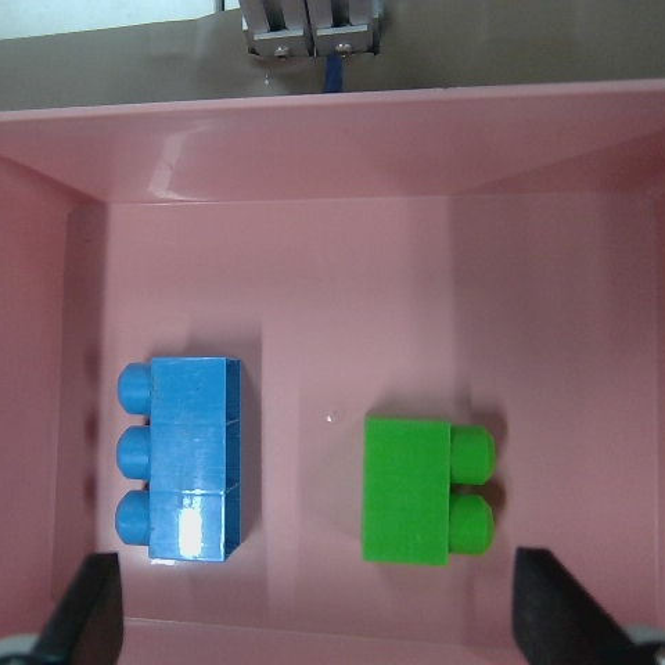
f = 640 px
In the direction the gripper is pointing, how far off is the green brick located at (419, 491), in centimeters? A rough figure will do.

12 cm

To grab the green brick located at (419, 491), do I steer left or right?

Right

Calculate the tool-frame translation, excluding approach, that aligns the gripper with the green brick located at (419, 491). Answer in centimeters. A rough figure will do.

6 cm right; 3 cm down

